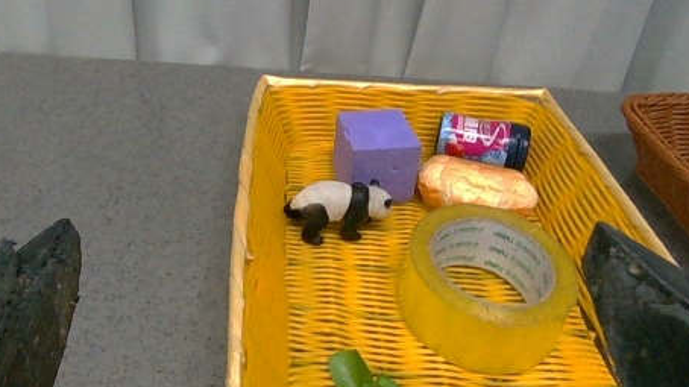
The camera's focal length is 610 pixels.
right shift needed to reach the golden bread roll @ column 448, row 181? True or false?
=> true
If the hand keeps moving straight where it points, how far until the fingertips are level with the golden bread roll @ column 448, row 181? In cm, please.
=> 32.5 cm
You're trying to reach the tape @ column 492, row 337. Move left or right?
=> right
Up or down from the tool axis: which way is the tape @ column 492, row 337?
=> down
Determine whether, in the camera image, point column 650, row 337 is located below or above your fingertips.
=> below
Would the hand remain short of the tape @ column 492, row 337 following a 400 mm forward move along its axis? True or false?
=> false
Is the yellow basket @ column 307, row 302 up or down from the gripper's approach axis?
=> down
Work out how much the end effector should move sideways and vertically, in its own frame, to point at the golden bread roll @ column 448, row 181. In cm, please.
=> right by 13.5 cm, then down by 21.4 cm
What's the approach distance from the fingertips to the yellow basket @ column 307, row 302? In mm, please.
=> 234 mm
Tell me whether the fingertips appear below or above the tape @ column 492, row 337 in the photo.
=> above
